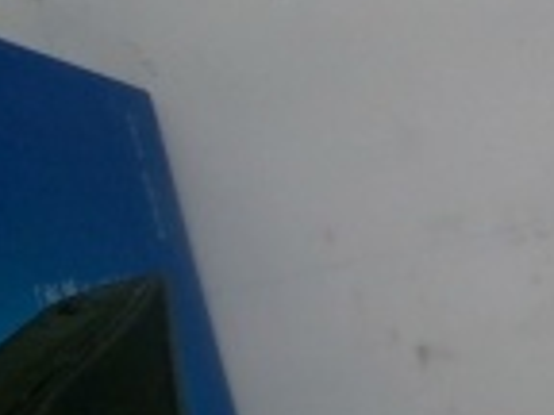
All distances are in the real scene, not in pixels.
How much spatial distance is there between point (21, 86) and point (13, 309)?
0.227ft

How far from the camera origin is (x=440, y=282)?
1.037 feet

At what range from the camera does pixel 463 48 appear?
313mm

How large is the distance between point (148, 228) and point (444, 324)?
0.373 feet

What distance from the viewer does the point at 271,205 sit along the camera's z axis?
1.097 ft

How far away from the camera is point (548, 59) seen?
0.30 meters

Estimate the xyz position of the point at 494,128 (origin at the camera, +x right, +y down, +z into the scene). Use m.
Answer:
(0.082, -0.030, 0.309)

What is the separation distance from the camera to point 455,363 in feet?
1.03

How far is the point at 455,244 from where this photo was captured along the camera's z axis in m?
0.31

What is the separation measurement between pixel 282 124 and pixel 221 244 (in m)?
0.05

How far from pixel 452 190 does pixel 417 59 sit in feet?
0.17

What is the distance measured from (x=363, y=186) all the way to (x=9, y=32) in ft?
0.50

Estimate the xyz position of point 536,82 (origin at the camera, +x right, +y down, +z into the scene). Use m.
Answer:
(0.097, -0.048, 0.305)

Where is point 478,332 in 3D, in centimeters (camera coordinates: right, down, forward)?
(7.7, 4.8, 31.2)

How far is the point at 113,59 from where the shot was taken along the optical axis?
0.35 m

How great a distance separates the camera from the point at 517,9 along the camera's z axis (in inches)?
12.07

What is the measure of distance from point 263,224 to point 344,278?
0.124 feet

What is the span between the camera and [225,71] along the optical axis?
13.33 inches
